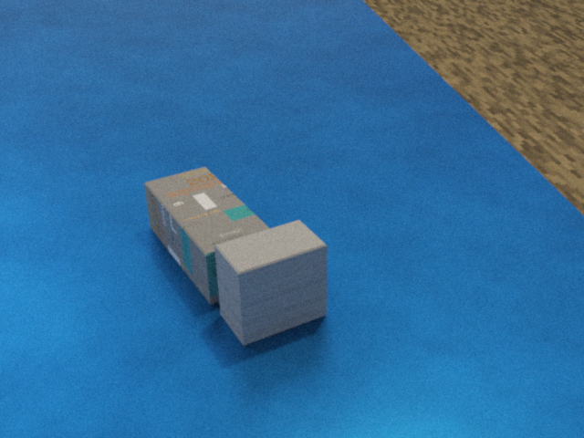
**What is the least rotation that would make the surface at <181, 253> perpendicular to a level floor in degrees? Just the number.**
0

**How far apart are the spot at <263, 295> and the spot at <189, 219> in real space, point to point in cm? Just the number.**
7

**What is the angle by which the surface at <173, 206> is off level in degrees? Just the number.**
1

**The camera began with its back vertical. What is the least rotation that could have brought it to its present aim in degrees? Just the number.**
31

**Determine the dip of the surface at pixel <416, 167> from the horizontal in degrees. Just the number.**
0

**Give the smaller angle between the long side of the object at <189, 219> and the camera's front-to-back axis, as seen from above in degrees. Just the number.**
29

